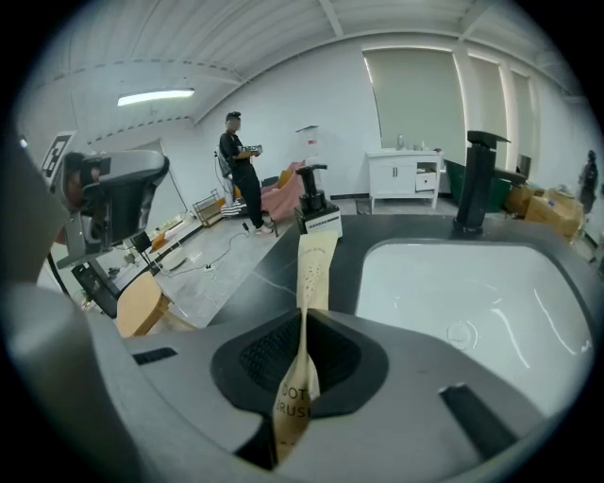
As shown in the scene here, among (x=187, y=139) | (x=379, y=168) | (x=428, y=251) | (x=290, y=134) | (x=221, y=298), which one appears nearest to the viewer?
(x=428, y=251)

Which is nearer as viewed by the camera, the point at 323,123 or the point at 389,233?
the point at 389,233

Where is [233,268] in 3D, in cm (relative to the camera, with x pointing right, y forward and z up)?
(-84.6, 162.5, -39.1)

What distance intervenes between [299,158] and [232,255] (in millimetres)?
2078

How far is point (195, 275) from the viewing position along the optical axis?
64.68 inches

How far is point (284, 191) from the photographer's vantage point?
1770 mm

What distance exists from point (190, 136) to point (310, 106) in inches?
128.99

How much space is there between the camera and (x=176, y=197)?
2926mm

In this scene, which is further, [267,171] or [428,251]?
[267,171]

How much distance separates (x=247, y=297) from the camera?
0.20 m

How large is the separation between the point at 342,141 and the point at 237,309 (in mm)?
2655

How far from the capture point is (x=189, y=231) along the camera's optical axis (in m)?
3.09

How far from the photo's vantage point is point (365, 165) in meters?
2.15

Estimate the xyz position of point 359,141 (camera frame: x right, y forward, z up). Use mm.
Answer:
(925, 1974, 1547)

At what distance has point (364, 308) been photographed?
0.15 metres

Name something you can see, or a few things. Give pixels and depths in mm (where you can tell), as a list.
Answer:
- long tan paper packet (316, 264)
- black faucet (476, 179)
- black soap dispenser (316, 204): 229 mm
- black sink counter (377, 232): 258 mm
- white basin (472, 303)

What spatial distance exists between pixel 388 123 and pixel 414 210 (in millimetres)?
1432

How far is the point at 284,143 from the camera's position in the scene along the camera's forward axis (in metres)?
2.44
